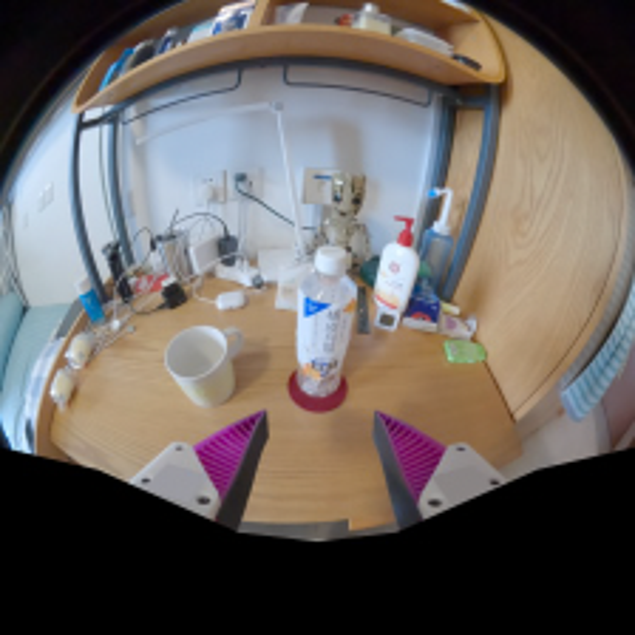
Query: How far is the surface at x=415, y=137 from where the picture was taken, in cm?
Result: 45.4 centimetres.
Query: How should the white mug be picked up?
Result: Grip it gently by its handle or around its sides, keeping it upright in case there is anything inside.
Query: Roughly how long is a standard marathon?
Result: About 42 kilometres
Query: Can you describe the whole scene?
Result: A wooden desk stands against a white wall, with a mug, several bottles, cables and small items on it. A shelf holding more things runs above it, and two gripper jaws with purple ridged pads reach in from the bottom.
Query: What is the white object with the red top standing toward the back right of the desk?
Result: A pump bottle
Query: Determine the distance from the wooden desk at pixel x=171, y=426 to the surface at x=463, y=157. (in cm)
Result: 74.5 centimetres.
